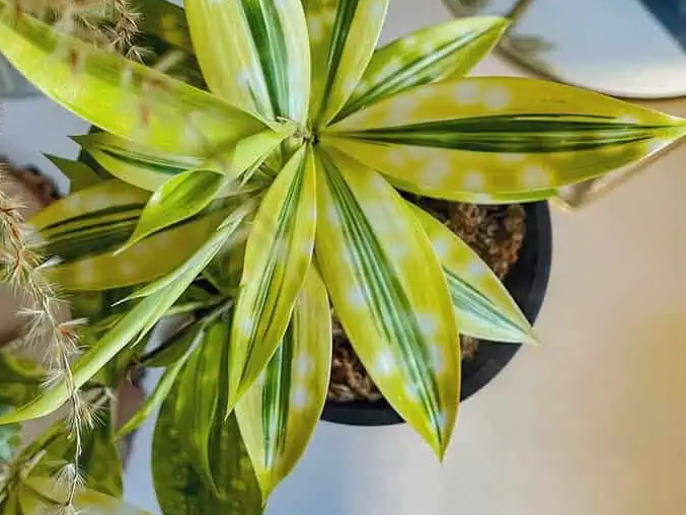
**Question:** Checking: how far is the black plastic pot at pixel [484, 354] from my camera right now in m?
**Answer:** 0.600

